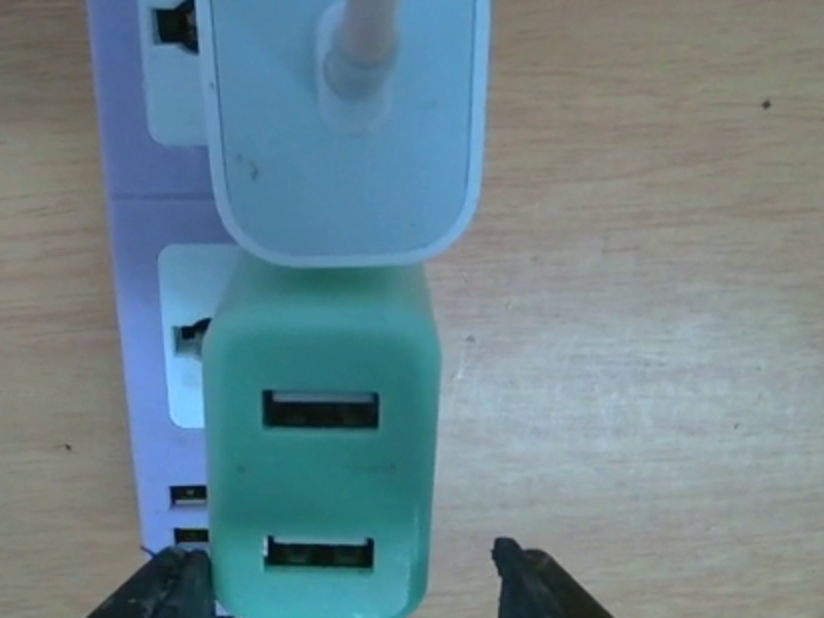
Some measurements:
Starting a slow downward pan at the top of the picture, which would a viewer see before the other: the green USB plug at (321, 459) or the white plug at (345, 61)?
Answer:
The white plug.
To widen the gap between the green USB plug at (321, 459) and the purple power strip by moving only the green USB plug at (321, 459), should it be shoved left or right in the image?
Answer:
Right.
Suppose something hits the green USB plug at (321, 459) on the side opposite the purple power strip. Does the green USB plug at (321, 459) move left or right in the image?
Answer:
Left.
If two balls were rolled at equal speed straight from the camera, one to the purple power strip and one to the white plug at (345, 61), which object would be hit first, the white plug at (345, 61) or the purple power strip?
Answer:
The white plug.
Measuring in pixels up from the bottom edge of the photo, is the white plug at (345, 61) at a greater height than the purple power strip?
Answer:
Yes.
